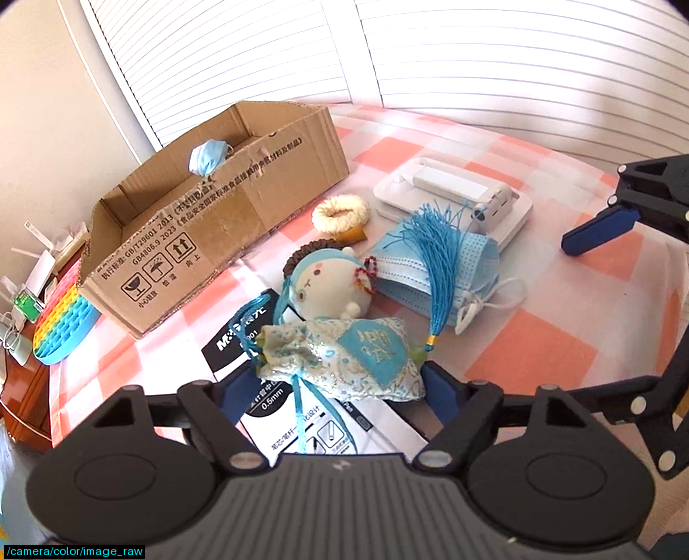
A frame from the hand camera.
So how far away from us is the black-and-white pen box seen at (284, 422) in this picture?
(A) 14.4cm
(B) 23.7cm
(A)
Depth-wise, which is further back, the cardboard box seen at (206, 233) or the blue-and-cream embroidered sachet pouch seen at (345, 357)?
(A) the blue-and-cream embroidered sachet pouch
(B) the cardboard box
(B)
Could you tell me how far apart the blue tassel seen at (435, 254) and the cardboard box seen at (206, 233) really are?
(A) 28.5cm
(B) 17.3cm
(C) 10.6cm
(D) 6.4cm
(B)
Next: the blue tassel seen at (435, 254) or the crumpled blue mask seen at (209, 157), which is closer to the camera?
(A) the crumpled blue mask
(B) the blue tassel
(B)
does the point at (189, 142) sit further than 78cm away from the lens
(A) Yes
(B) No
(B)
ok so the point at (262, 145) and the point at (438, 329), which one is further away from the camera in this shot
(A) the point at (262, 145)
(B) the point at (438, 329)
(A)
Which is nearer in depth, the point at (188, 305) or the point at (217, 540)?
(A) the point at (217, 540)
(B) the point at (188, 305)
(A)
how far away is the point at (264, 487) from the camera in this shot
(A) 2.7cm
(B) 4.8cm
(B)
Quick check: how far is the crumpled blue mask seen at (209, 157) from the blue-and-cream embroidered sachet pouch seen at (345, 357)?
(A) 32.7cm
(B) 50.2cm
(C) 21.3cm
(A)
